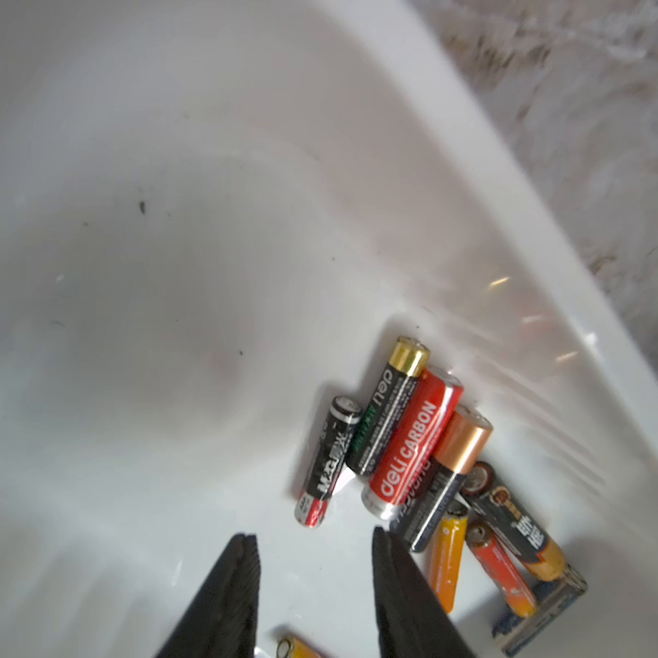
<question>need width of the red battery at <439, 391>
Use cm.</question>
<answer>Around 1.3cm, I'd say.</answer>
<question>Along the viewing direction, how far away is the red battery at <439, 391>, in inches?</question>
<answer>Roughly 4.4in.</answer>
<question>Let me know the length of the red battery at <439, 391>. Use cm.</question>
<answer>Roughly 5.1cm.</answer>
